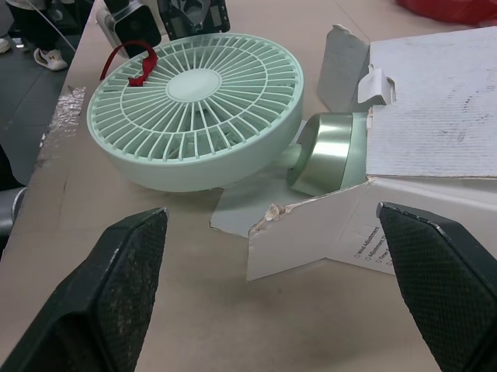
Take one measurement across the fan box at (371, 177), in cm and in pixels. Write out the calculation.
Actual size ~ 16.7 cm
Endpoints: (371, 43), (371, 269)
Apparent size = 269 - 43 = 226 px
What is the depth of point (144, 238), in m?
0.080
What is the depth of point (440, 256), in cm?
6.9
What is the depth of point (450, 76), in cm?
17.8
